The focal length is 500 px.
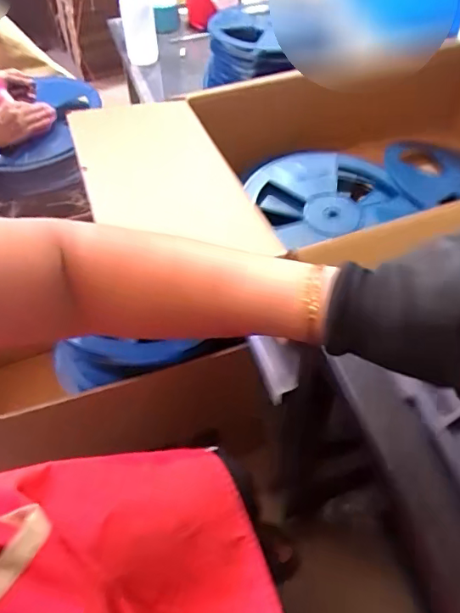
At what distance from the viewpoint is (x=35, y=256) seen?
1.120 feet

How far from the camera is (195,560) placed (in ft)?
1.831

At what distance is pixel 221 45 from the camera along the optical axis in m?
1.157

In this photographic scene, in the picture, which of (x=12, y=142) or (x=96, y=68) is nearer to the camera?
(x=12, y=142)

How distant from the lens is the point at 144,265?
0.346 m

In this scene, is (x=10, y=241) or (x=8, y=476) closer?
(x=10, y=241)

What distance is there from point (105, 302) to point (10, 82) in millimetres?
1076

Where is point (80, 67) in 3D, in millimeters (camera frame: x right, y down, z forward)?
(-673, -1074, 2179)

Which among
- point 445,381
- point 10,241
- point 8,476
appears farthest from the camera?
point 8,476

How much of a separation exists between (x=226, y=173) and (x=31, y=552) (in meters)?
0.539

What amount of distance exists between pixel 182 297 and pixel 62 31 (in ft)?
7.411

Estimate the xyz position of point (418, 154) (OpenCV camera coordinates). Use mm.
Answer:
(380, -306, 987)

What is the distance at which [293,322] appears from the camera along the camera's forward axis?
0.317m

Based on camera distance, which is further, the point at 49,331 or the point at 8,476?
the point at 8,476

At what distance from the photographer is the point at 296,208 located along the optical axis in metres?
0.888

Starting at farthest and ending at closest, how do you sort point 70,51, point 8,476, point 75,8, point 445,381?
point 70,51
point 75,8
point 8,476
point 445,381

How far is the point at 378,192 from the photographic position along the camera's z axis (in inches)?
36.67

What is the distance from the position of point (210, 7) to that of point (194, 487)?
4.687 feet

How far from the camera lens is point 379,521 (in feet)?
3.209

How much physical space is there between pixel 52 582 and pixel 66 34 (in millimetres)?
2256

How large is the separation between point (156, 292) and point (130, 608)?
0.362 m

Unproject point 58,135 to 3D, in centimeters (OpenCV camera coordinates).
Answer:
(-38.6, -38.7, 110.5)

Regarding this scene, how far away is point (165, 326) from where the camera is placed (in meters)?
0.356
